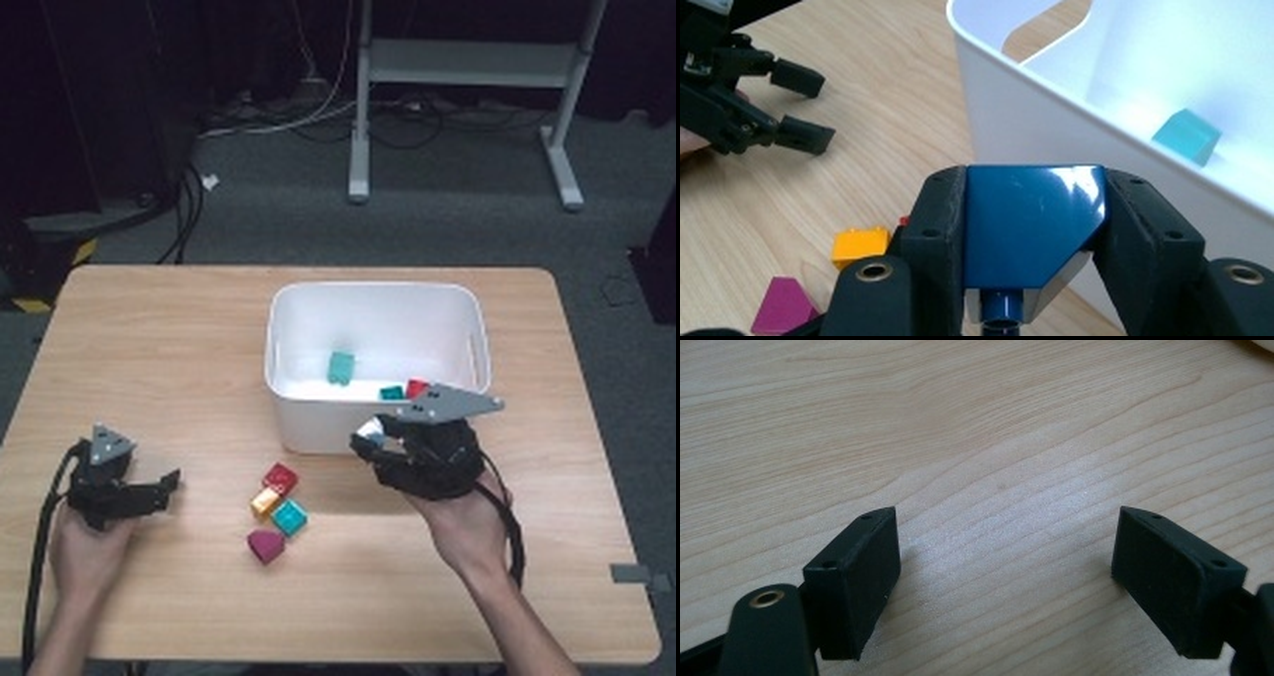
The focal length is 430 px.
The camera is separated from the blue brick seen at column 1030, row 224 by 9.4 centimeters.
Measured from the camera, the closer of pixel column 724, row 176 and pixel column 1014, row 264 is pixel column 1014, row 264.
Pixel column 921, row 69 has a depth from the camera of 41.4 centimeters.
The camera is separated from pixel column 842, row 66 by 43.1 centimeters.
